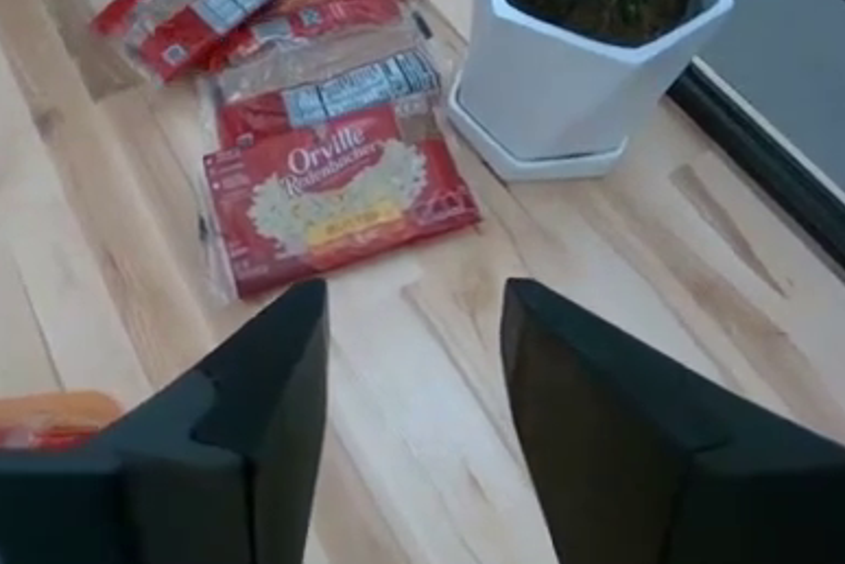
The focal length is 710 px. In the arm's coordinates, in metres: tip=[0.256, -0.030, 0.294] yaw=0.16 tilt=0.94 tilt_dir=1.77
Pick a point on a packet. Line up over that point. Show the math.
Packet: at (339, 189)
Going straight down, the gripper lands at: (398, 554)
Gap right in the image ≈ -0.031 m
Gap up in the image ≈ 0.206 m
Image right, in the arm's axes = (cos(yaw), sin(yaw)) = (cos(0.16), sin(0.16)) = (0.987, 0.159)
Image up, in the arm's axes = (-sin(yaw), cos(yaw)) = (-0.159, 0.987)
Move = gap right × image right + gap up × image up = -0.031 × (0.987, 0.159) + 0.206 × (-0.159, 0.987) = (-0.063, 0.198) m
New position = tip + move = (0.256, -0.030) + (-0.063, 0.198) = (0.193, 0.168) m
Distance to move = √((-0.063)² + 0.198²) = 0.208 m
Already lined up (within 0.02 m)? 0.208 ≥ 0.02, so no
